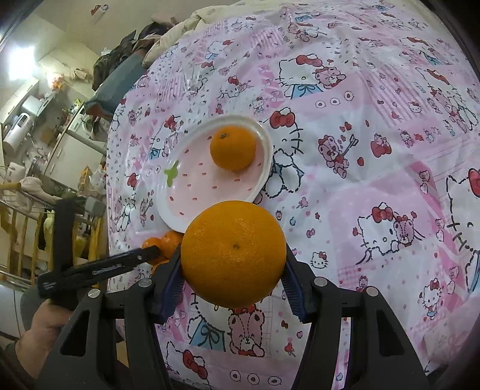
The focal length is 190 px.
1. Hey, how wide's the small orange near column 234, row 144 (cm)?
6.0cm.
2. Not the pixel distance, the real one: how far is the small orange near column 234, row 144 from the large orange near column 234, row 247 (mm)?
164mm.
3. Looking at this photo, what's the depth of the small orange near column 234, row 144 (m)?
0.223m.
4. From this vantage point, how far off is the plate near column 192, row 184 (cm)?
29.7cm.
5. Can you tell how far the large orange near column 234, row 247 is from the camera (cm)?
8.8cm.
